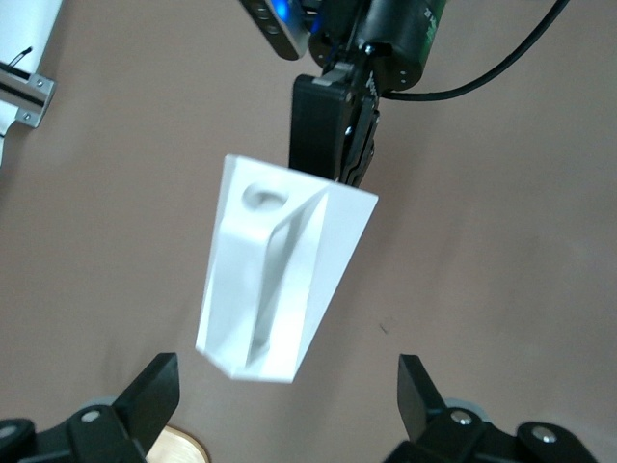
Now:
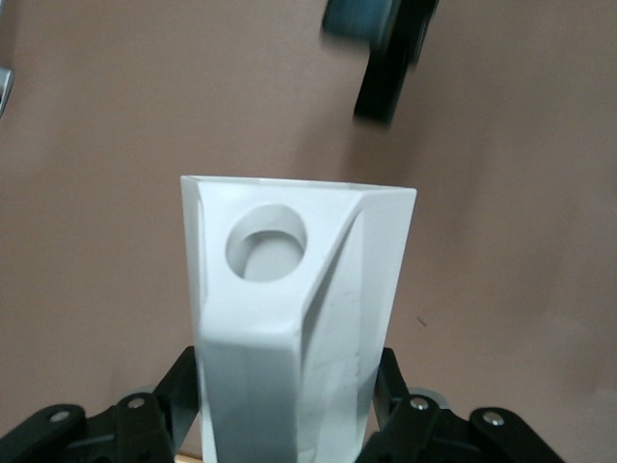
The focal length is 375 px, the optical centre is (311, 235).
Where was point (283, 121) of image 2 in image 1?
[275, 138]
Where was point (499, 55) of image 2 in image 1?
[475, 94]
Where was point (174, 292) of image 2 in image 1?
[168, 279]
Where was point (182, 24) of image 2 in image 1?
[197, 50]
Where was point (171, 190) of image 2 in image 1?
[174, 191]
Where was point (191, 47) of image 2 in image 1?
[202, 70]
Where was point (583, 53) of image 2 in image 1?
[554, 97]
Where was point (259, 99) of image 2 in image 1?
[256, 118]
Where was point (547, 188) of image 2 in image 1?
[511, 218]
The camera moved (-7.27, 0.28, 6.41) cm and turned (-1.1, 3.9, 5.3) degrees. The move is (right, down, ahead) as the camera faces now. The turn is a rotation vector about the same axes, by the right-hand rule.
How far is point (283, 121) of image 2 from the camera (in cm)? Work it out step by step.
Same point in image 1: (275, 138)
Lens distortion: small
With the camera's turn undone = (275, 138) rotated by (1.1, -3.9, -5.3) degrees = (239, 134)
Disparity in x = 239 - 283 = -44 px
Pixels from centre = 239 - 311 = -72 px
Depth = (focal length * move right - pixels from centre * move ahead) / disparity = (375 * (-7.27) - (-72) * 6.41) / (-44) = (-2726.25 - (-461.52)) / (-44) = -2264.73 / (-44) = 51.5 cm
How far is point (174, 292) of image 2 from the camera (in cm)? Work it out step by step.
Same point in image 1: (168, 279)
Lens distortion: small
With the camera's turn undone = (168, 279) rotated by (1.1, -3.9, -5.3) degrees = (143, 287)
Disparity in x = 143 - 174 = -31 px
Pixels from centre = 143 - 311 = -168 px
Depth = (focal length * move right - pixels from centre * move ahead) / disparity = (375 * (-7.27) - (-168) * 6.41) / (-31) = (-2726.25 - (-1076.88)) / (-31) = -1649.37 / (-31) = 53.2 cm
